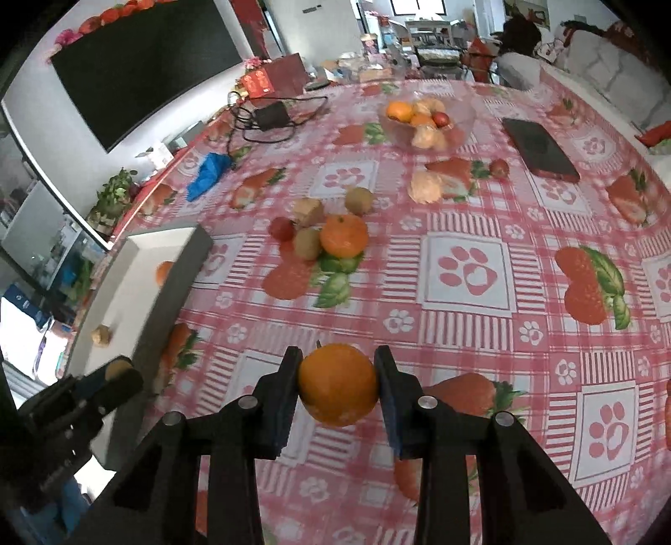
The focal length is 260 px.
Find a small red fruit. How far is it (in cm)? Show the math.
Pixel: (282, 229)
Edge pixels: (276, 241), (287, 218)
Apparent size = √((287 − 276)² + (241 − 218)²) = 25 px
Physical size ≈ 2.4 cm
Distance = focal length × physical size ÷ apparent size = 260 × 2.4 ÷ 25 = 25.0 cm
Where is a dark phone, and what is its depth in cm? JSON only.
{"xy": [540, 149], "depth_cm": 22.0}
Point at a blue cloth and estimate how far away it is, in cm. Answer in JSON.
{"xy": [209, 173], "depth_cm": 37.2}
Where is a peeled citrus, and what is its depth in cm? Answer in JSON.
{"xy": [426, 187], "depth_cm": 21.2}
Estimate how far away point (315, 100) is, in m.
0.489
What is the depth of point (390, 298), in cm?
18.2
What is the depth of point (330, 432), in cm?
14.2
